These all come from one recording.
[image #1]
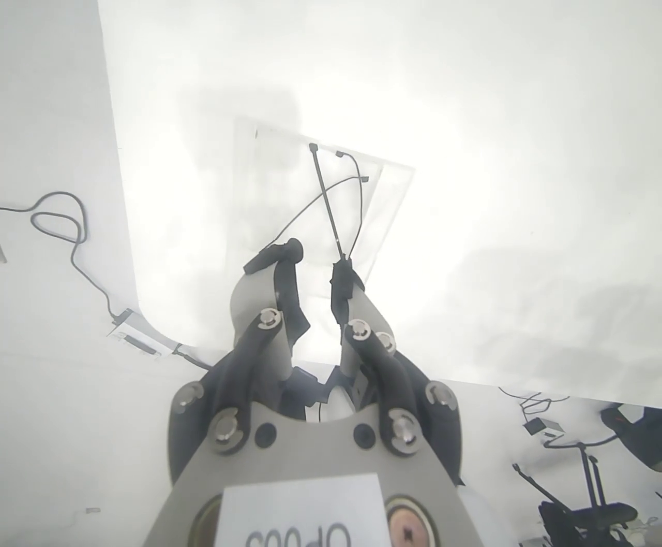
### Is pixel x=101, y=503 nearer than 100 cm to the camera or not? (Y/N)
N

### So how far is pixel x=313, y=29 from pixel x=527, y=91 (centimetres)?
13.7

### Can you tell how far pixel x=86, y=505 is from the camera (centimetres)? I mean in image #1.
202.5

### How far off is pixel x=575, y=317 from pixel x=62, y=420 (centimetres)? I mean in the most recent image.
233.3

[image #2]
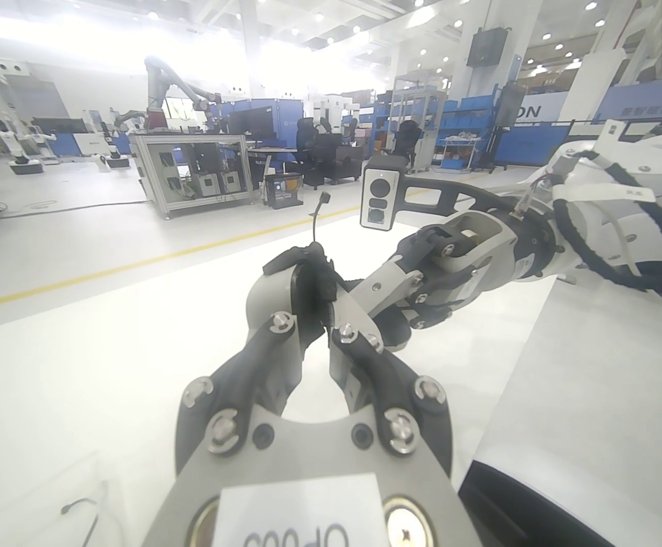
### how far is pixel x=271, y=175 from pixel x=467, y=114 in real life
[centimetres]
490.3

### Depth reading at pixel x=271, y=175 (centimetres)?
307.3

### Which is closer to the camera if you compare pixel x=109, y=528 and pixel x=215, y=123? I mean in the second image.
pixel x=109, y=528

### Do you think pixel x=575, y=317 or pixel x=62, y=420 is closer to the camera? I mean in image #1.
pixel x=575, y=317

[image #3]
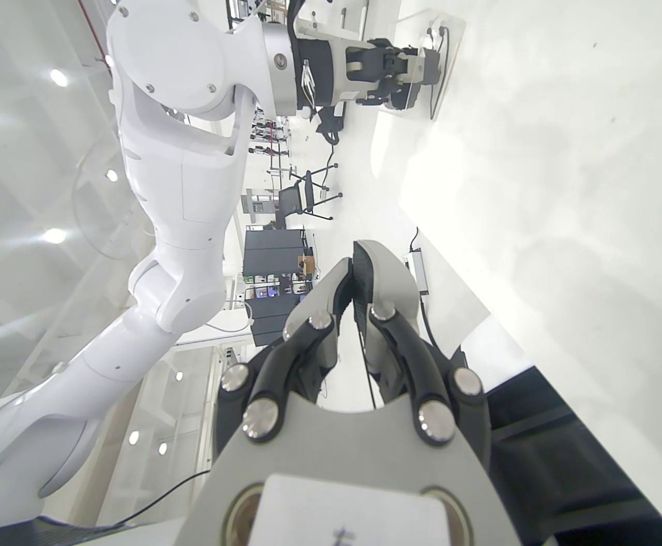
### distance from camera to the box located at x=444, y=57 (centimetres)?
25.5

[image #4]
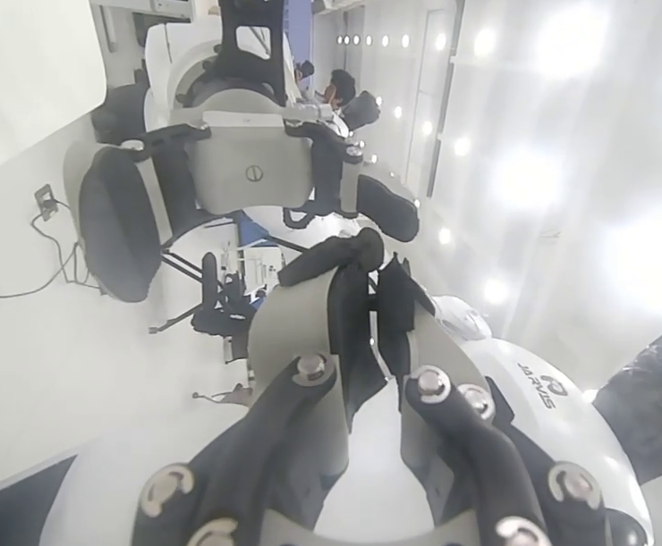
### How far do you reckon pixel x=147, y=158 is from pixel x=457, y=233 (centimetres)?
657.3

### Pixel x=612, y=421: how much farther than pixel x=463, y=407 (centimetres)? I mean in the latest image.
41.8

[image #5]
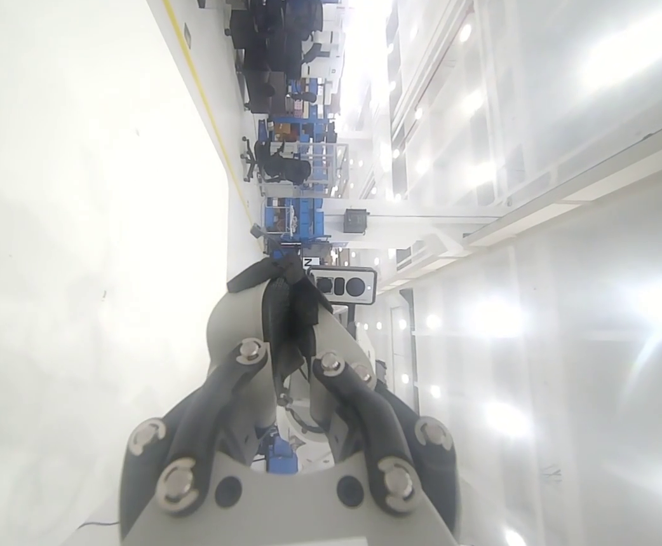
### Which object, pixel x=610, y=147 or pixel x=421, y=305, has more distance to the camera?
pixel x=421, y=305

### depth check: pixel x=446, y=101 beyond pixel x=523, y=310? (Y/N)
Y

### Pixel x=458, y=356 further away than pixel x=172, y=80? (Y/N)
Y

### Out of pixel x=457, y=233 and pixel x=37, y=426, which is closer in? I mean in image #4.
pixel x=37, y=426

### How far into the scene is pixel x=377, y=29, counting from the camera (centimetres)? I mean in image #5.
617.2

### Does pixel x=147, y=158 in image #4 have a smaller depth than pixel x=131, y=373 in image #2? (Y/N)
Y

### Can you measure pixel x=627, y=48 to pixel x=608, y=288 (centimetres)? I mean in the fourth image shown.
256.0

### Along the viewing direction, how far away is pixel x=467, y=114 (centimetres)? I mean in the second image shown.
527.1

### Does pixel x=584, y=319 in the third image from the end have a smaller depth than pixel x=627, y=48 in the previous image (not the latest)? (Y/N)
Y

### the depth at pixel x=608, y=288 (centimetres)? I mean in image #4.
420.4

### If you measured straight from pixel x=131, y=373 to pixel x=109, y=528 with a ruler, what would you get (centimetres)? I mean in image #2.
16.5

